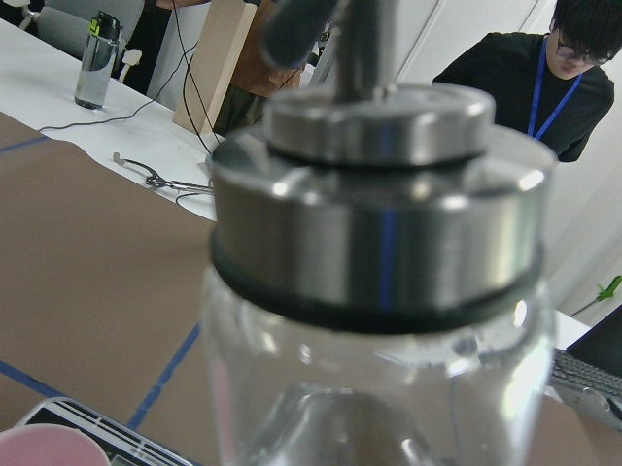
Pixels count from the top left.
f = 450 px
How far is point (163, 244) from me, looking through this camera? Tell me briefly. Estimated at 648 millimetres.
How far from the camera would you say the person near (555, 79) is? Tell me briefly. Looks like 1206 millimetres.
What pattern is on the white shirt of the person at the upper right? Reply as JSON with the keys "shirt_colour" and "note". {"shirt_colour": "black", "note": "The shirt is black, not white, and no pattern can be seen on it."}
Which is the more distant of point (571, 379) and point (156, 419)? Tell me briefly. point (571, 379)
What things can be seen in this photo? There is a glass container with a metal lid up close, a table with a brown covering and blue tape, a bottle, a keyboard, a pink object, cables and people in the background.
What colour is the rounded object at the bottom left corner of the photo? The rounded object in the bottom left corner is pink.
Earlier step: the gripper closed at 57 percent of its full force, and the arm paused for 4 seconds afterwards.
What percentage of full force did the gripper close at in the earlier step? 57 percent
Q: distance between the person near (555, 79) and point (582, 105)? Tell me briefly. ~109 millimetres
